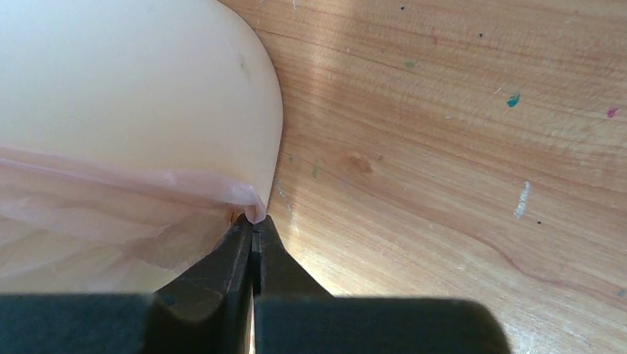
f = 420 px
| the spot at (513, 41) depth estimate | 10.8 centimeters |
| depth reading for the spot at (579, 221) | 11.7 centimeters |
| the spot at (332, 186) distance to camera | 16.0 centimeters |
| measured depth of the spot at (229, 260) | 9.8 centimeters |
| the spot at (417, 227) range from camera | 14.6 centimeters |
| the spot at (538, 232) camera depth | 12.4 centimeters |
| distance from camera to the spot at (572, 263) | 12.2 centimeters |
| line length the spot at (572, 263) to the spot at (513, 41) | 6.3 centimeters |
